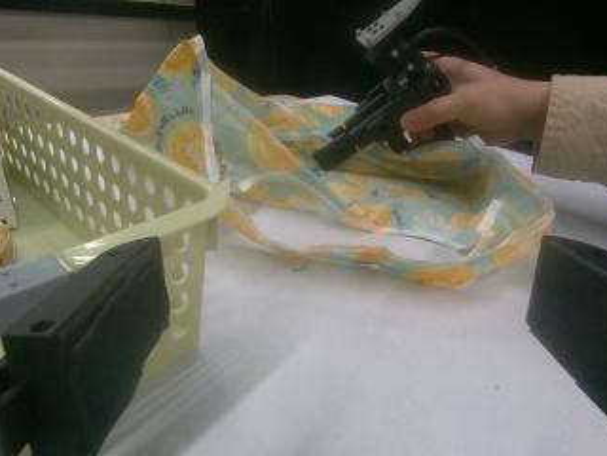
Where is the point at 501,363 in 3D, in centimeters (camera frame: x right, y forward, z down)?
(10.6, 21.7, 7.2)

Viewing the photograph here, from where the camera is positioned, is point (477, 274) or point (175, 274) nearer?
point (175, 274)

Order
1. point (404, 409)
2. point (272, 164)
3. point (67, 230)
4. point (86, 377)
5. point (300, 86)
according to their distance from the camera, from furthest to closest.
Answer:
1. point (300, 86)
2. point (272, 164)
3. point (67, 230)
4. point (404, 409)
5. point (86, 377)

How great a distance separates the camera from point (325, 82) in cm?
131.5

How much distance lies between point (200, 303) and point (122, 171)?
7.7 centimetres

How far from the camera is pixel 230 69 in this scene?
59.71 inches

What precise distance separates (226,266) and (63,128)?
0.12 meters

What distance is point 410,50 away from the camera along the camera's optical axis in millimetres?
338

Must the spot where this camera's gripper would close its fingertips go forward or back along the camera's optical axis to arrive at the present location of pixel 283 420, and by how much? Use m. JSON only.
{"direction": "forward", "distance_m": 0.060}

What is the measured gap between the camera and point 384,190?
1.246 feet

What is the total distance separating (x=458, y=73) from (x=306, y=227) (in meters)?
0.20

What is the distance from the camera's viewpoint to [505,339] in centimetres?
23.4

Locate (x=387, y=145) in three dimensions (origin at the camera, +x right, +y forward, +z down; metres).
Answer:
(0.082, 0.398, -0.080)

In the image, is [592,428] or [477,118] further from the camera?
[477,118]

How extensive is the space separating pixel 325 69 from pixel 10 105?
113.8 centimetres

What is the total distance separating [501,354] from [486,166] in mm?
210

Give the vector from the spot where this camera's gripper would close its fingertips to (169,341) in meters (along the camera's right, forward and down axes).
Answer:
(-0.069, 0.067, 0.042)

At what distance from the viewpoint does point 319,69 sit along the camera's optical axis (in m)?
1.32

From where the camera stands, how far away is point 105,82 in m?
1.53

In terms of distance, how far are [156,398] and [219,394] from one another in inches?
1.03

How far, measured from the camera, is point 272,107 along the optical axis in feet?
1.34

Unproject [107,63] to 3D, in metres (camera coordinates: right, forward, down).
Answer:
(-0.718, 1.505, -0.601)

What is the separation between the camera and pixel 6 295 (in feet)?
0.33

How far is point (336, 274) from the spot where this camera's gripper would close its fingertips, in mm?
157

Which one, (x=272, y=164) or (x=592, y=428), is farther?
(x=272, y=164)

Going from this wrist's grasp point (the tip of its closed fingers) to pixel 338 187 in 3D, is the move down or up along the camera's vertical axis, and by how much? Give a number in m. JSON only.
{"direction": "up", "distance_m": 0.045}

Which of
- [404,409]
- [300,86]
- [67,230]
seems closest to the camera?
[404,409]
